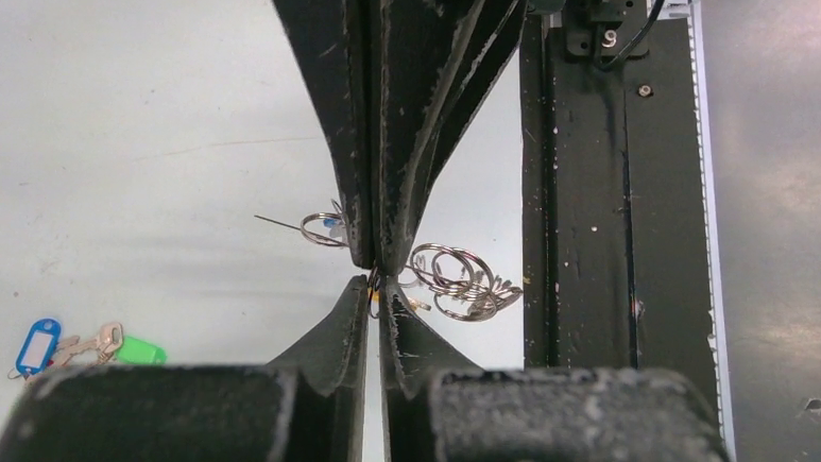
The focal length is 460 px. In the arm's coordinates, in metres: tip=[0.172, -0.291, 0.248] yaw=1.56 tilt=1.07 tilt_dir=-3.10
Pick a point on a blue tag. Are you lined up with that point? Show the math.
Blue tag: at (39, 344)
Going straight down, the gripper lands at: (406, 307)
Gap right in the image ≈ -0.320 m
Gap up in the image ≈ -0.030 m
Image right, in the arm's axes = (cos(yaw), sin(yaw)) = (cos(1.56), sin(1.56)) = (0.011, 1.000)
Image up, in the arm's axes = (-sin(yaw), cos(yaw)) = (-1.000, 0.011)
Move = gap right × image right + gap up × image up = -0.320 × (0.011, 1.000) + (-0.030) × (-1.000, 0.011) = (0.026, -0.320) m
Target = tip + move = (0.172, -0.291) + (0.026, -0.320) = (0.198, -0.611) m
Distance to move = √(0.026² + (-0.320)²) = 0.321 m
Lined up (within 0.02 m)? 0.321 ≥ 0.02, so no
